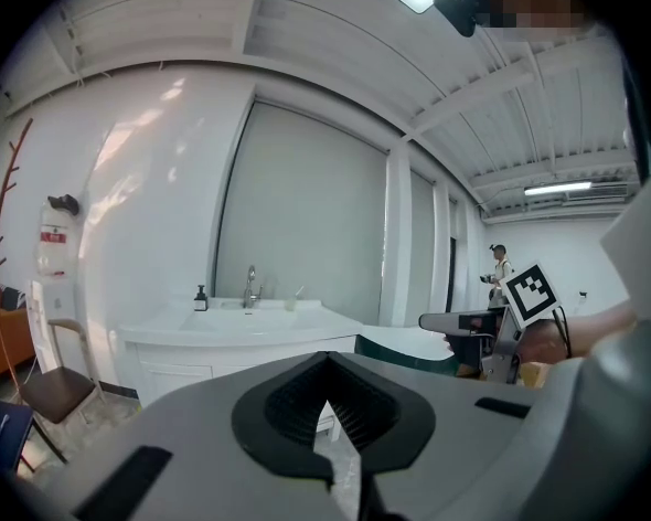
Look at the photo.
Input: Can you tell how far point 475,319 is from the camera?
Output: 0.160 meters
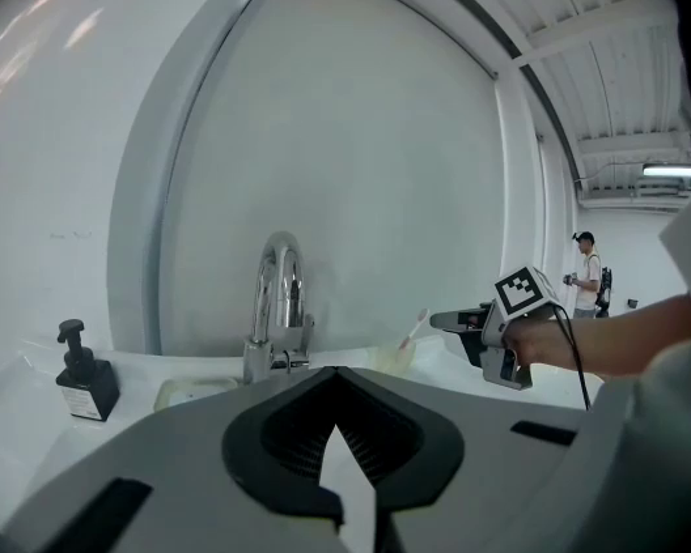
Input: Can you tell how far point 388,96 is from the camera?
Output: 0.529 meters
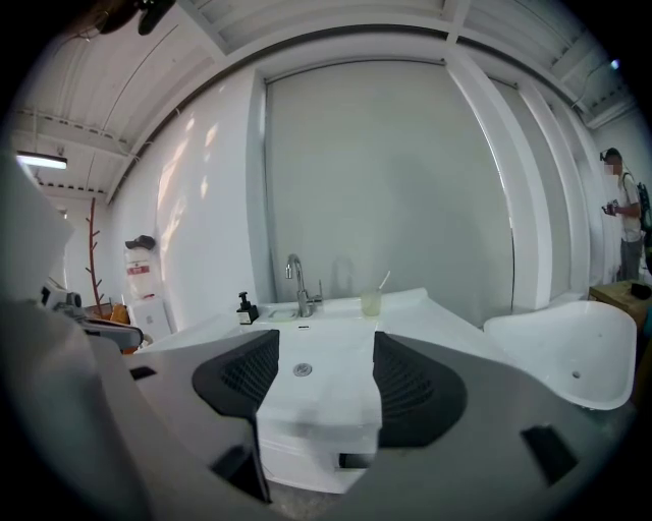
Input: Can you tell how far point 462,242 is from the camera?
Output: 0.656 meters
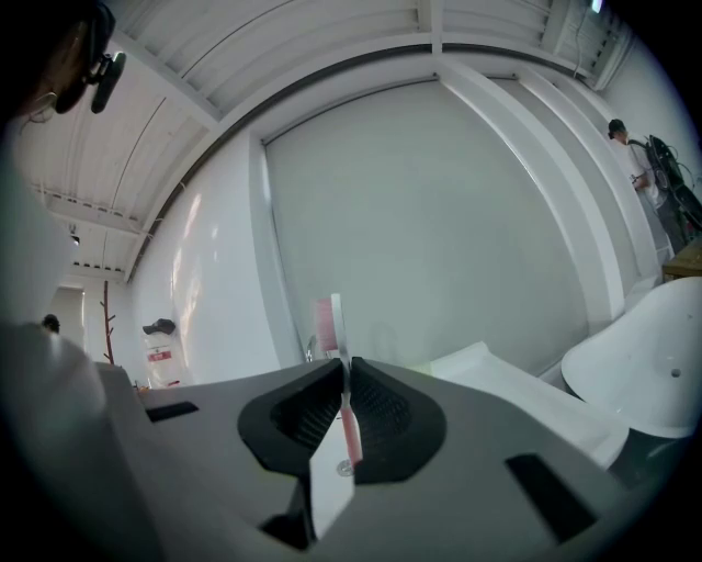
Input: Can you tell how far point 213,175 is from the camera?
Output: 0.986 meters
